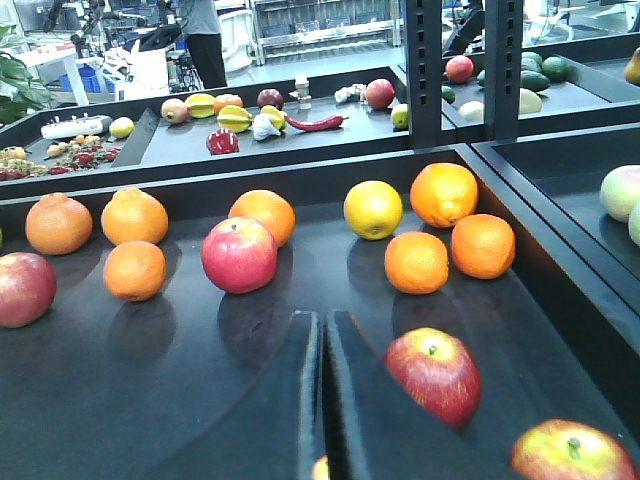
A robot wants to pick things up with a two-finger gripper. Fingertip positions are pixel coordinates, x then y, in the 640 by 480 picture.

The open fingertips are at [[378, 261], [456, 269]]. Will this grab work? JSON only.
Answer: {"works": true}

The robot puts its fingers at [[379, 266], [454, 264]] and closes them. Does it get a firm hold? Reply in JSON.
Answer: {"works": true}

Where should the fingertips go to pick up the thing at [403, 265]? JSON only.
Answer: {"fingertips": [[382, 259], [453, 268]]}

